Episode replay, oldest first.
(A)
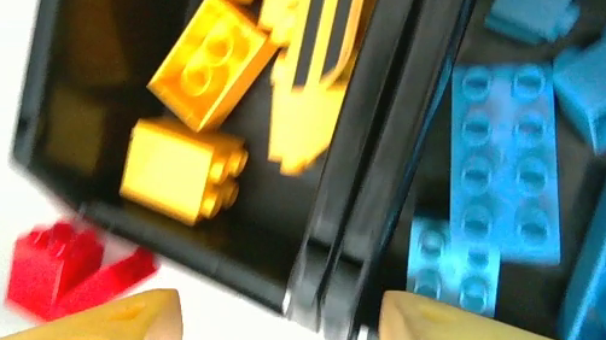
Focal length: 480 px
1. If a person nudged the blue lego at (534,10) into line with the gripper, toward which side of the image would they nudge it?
left
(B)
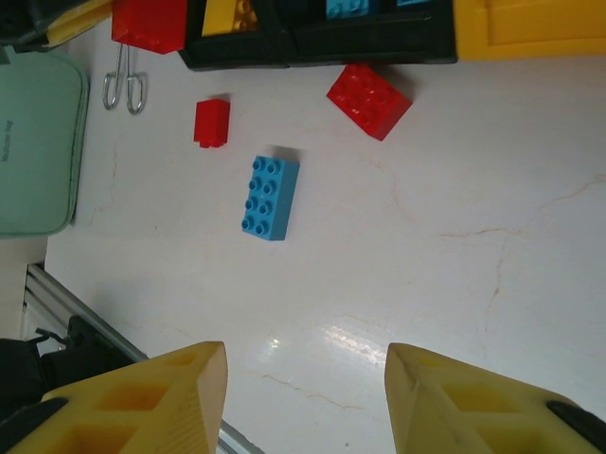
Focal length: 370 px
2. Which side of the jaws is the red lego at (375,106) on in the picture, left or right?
right
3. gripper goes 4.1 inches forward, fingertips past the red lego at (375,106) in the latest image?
no
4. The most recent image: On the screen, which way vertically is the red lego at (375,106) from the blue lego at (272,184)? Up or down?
up
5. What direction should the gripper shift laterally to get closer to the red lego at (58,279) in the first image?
left
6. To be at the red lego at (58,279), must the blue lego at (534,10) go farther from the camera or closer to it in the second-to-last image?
farther
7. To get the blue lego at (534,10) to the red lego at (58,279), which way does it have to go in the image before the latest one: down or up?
down
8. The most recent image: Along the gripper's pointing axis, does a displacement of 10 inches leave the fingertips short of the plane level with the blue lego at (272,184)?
no
